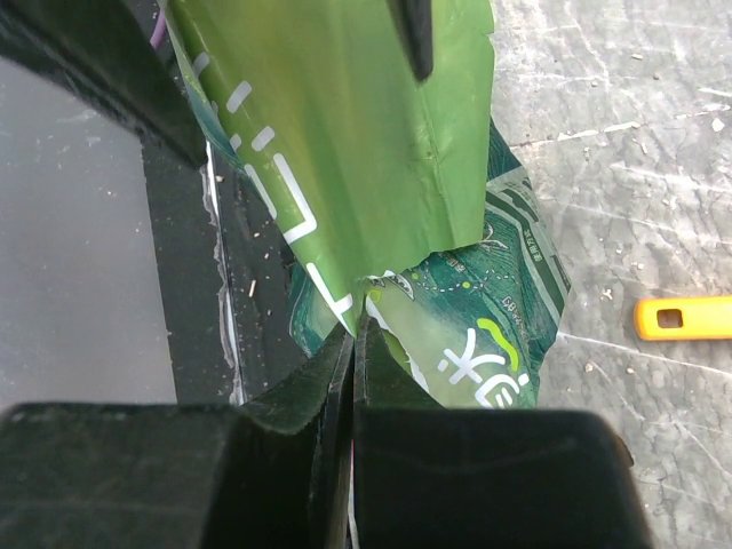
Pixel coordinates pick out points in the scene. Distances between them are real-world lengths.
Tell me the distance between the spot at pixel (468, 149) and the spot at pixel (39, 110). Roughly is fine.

The distance is about 36 centimetres.

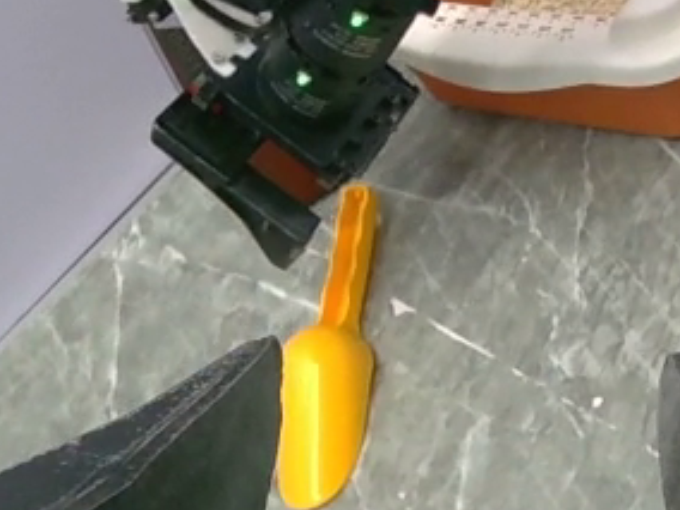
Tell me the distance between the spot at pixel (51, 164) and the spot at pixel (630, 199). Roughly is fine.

The distance is about 47 centimetres.

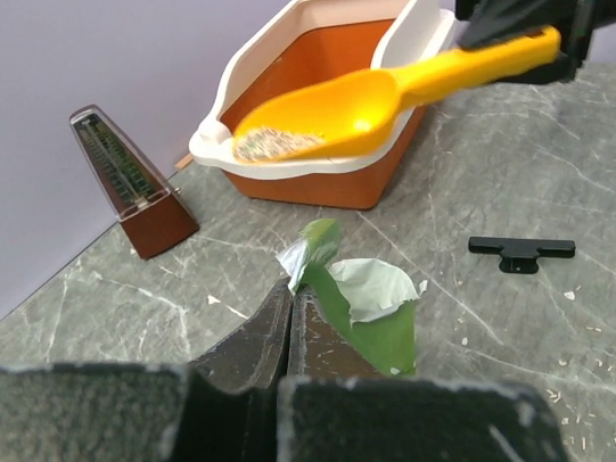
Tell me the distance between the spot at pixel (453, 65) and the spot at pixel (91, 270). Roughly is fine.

The distance is about 58 centimetres.

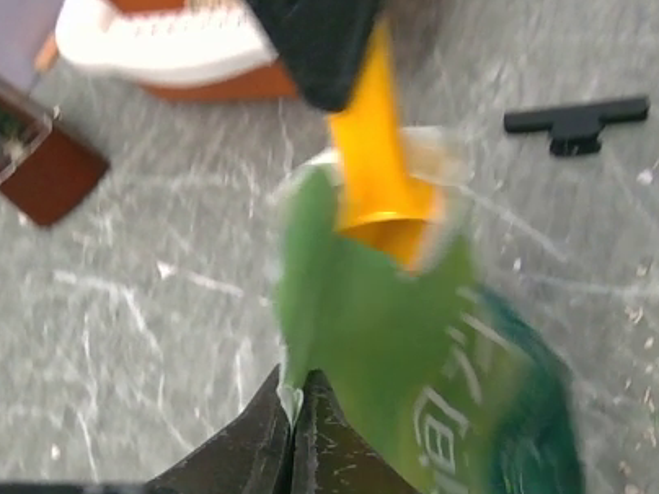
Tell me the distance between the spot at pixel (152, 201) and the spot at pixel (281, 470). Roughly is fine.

The distance is about 54 centimetres.

